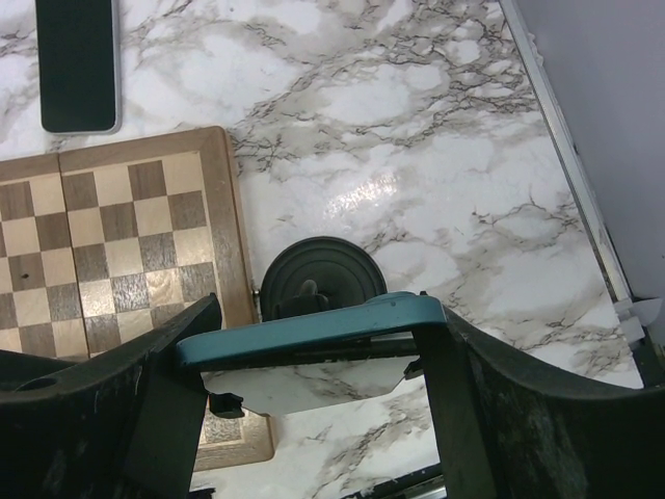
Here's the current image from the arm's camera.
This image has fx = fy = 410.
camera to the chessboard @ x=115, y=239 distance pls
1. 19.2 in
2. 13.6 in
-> 2.
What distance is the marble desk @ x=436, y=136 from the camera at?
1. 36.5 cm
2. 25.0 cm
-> 1.
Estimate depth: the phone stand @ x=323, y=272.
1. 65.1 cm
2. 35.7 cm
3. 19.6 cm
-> 2.
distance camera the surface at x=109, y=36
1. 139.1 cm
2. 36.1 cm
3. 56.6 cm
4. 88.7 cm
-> 2.
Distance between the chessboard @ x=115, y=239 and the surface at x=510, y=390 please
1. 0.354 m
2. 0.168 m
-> 1.
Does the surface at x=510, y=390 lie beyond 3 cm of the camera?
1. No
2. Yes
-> 2.
